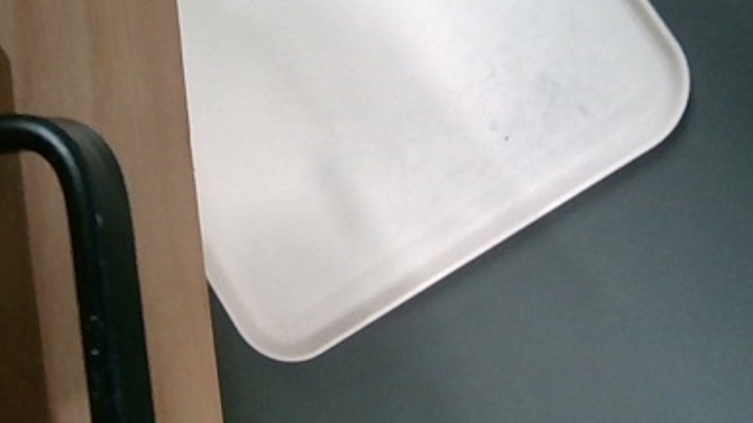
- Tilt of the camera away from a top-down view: 15°
